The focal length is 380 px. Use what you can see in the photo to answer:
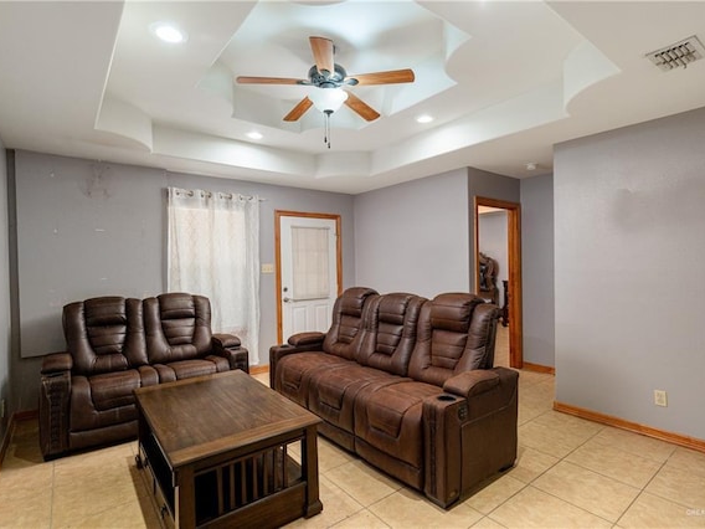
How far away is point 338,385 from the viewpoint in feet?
9.33

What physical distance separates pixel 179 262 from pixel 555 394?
4.17m

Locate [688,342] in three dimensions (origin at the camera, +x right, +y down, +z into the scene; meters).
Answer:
(2.52, 0.58, 2.81)

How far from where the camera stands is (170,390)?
8.76 feet

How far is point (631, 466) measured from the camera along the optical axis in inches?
101

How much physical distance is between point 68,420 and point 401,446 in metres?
2.44

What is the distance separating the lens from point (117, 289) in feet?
13.3

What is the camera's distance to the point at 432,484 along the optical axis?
2149 mm

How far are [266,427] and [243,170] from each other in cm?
320

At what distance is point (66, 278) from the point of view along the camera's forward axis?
377 cm

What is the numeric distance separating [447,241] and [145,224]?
134 inches

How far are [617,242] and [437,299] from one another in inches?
63.4

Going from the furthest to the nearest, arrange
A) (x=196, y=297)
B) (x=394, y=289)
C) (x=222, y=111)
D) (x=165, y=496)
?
(x=394, y=289), (x=196, y=297), (x=222, y=111), (x=165, y=496)

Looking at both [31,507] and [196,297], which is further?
[196,297]

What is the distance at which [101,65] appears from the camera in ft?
6.91

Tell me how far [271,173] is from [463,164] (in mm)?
2232

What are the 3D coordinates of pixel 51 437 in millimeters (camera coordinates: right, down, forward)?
(-2159, 1244, 2786)

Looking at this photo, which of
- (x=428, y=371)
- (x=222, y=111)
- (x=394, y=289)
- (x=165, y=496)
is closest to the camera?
(x=165, y=496)

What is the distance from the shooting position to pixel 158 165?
4.20 metres

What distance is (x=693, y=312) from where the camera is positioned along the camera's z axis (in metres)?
2.78

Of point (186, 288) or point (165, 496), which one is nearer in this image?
point (165, 496)

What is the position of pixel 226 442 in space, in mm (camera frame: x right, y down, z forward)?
(-613, 870, 1876)

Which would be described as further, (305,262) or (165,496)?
(305,262)
